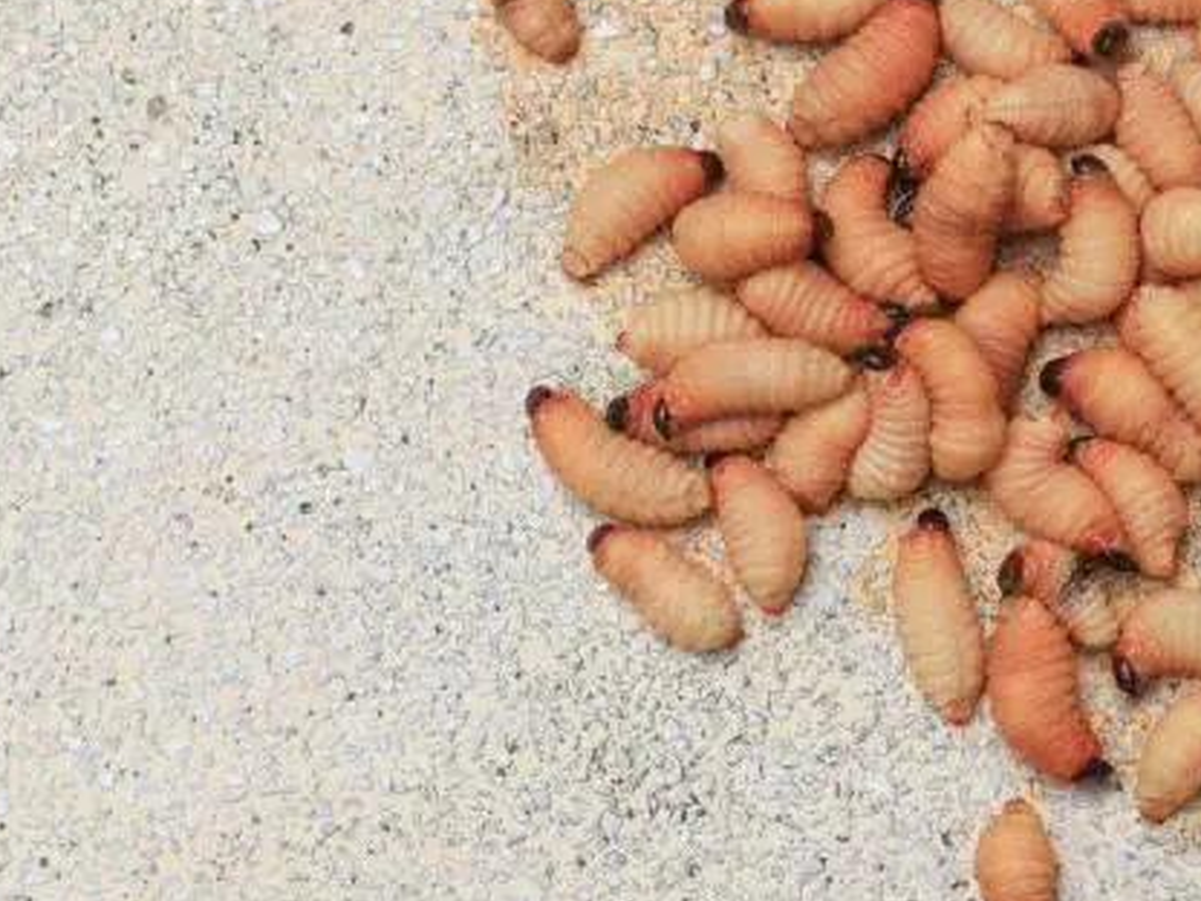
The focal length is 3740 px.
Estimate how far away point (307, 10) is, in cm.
73.3
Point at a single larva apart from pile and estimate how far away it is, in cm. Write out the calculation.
Position in the image: (939, 619)
Edge pixels: (919, 515), (957, 723)
Apparent size = sqrt((957 - 919)^2 + (723 - 515)^2) = 211 px
Actual size: about 3.9 cm
Distance = focal length * actual size / apparent size = 3740 * 3.9 / 211 = 69.1 cm
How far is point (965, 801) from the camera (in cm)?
69.5
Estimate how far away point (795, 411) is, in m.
0.699
